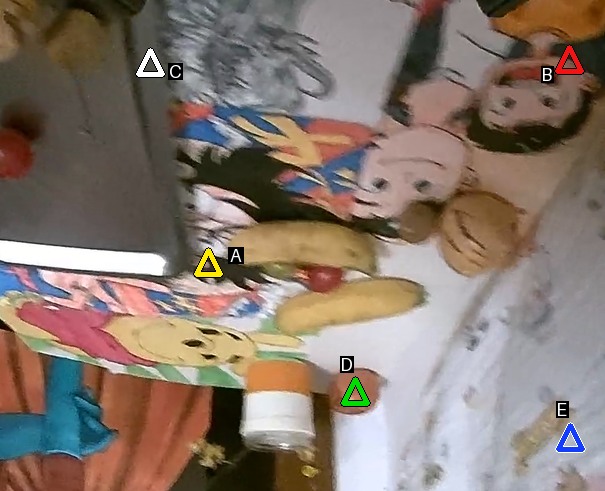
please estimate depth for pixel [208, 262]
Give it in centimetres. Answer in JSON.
{"value_cm": 42.3}
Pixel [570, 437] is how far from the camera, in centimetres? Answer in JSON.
{"value_cm": 24.1}
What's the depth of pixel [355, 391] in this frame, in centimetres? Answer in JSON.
{"value_cm": 63.7}
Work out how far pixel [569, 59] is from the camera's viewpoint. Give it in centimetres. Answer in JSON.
{"value_cm": 22.9}
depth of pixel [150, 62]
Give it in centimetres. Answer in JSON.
{"value_cm": 22.9}
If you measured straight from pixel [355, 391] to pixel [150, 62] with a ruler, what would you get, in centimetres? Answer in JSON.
{"value_cm": 51.1}
